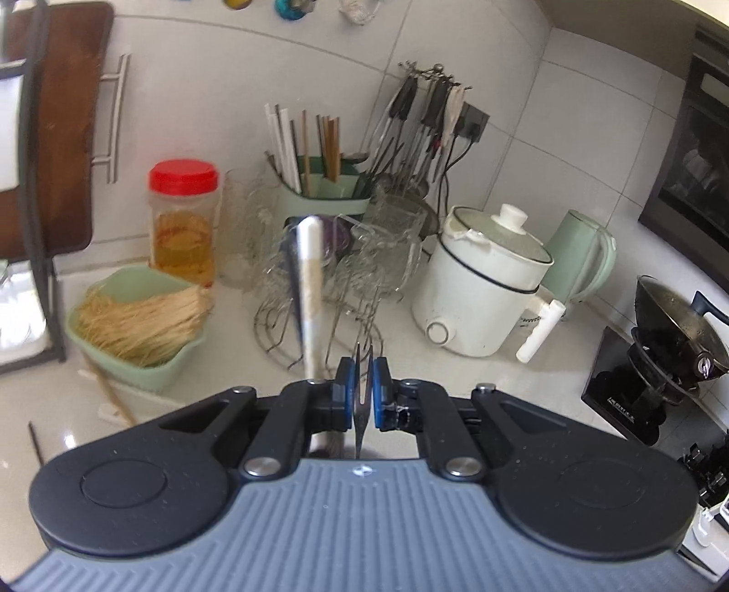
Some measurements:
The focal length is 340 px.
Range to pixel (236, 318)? 433 mm
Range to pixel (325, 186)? 519 mm
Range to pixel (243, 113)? 433 mm
